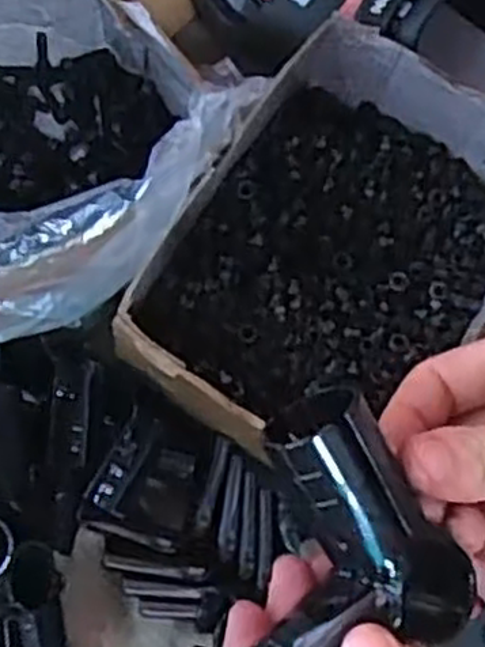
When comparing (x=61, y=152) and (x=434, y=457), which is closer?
(x=434, y=457)

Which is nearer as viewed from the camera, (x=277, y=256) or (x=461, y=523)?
(x=461, y=523)

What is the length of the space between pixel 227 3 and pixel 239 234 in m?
0.147

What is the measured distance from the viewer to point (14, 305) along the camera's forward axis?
1.354ft

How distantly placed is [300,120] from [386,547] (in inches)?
11.36

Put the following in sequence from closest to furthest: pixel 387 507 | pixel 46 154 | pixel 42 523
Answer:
1. pixel 387 507
2. pixel 42 523
3. pixel 46 154

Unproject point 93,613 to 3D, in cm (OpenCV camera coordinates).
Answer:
(-7.6, 14.7, 47.1)

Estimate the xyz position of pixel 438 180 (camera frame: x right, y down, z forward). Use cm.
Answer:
(10.6, -7.9, 51.6)

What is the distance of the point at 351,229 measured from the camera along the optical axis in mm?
510

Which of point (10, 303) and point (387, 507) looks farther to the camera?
point (10, 303)

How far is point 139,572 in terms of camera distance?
1.501 feet

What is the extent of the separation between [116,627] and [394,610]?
8.94 inches

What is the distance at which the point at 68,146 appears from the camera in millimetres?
541

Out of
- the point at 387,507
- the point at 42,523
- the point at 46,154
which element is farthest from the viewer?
the point at 46,154

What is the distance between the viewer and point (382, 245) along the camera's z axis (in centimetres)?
50.9

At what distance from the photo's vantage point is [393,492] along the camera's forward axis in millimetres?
290

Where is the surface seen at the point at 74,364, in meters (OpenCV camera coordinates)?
(-0.087, 0.021, 0.471)

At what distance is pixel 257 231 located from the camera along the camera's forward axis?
49.1cm

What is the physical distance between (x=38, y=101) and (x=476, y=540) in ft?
1.229

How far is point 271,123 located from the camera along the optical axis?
49.8 centimetres

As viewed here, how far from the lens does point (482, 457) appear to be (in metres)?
0.302

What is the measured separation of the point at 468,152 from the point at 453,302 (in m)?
0.088

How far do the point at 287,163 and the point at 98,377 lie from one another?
154mm
